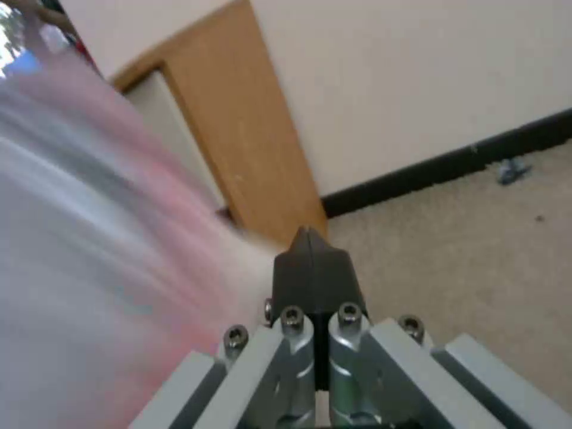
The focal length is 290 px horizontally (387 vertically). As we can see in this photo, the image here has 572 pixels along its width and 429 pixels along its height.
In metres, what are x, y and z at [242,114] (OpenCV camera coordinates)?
(-0.069, -0.124, 0.462)

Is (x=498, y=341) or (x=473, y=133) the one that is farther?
(x=473, y=133)

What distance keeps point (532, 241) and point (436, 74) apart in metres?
0.293

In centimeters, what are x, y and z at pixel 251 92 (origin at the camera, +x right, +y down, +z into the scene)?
(-6.0, -16.7, 51.2)

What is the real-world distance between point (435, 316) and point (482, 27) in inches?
16.37

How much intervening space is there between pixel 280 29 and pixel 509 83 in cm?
46.7

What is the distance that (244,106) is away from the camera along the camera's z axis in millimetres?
477

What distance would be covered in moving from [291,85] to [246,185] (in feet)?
0.981

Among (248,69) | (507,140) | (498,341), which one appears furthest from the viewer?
(507,140)

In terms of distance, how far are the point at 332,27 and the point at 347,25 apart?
0.098 feet

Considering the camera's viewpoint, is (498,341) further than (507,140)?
No

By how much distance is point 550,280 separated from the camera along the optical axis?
0.454 meters

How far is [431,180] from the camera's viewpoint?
698 millimetres

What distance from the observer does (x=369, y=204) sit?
758 mm

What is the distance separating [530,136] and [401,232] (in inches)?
12.00

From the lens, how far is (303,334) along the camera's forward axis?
90mm

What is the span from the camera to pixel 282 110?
0.626m

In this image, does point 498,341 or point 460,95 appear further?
point 460,95

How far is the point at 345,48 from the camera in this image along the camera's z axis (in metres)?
0.605

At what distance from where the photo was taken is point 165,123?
14.13 inches

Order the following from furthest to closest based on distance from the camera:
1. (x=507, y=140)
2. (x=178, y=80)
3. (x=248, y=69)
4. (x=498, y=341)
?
(x=507, y=140) → (x=248, y=69) → (x=498, y=341) → (x=178, y=80)

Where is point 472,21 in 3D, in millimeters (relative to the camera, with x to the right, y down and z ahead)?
(351, -279, 543)

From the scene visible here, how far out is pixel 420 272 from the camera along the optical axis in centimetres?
56.8
